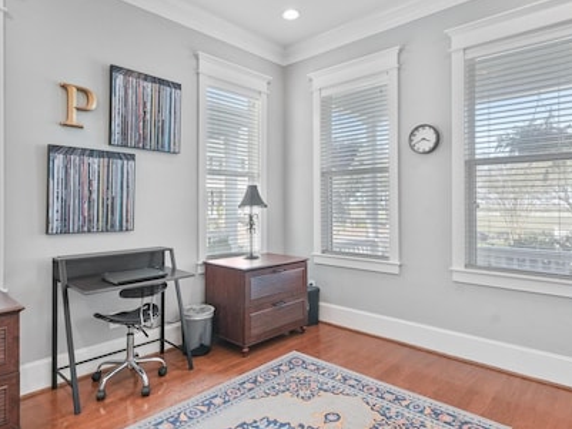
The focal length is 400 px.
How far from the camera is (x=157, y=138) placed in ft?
10.4

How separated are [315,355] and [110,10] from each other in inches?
122

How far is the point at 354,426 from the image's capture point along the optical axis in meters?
2.19

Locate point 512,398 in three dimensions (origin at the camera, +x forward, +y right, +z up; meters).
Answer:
(2.56, 1.42, -1.15)

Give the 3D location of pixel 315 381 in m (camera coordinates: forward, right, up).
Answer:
(2.74, 0.20, -1.14)

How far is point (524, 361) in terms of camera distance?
289 cm

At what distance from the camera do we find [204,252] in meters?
3.55

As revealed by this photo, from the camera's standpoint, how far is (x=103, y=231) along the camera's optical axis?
2.86 m

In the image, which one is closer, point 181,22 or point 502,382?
point 502,382

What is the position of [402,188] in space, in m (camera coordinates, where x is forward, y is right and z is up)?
(3.52, 1.02, 0.23)

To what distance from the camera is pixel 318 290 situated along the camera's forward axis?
4.05m

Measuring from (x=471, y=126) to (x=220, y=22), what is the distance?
2348mm

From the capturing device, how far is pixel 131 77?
2.98 meters

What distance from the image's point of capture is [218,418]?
225 centimetres

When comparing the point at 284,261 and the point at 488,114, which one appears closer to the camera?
the point at 488,114

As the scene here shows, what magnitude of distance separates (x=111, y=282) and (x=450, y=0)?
3.29 metres

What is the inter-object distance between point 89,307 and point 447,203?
286cm

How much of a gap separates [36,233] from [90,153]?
64 centimetres

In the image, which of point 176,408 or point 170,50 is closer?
point 176,408

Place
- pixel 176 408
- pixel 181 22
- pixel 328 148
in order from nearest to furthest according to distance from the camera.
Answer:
pixel 176 408
pixel 181 22
pixel 328 148

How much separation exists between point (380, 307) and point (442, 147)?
1.51m

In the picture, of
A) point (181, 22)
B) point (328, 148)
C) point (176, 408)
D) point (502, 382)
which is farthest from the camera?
point (328, 148)

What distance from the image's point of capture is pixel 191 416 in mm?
2264
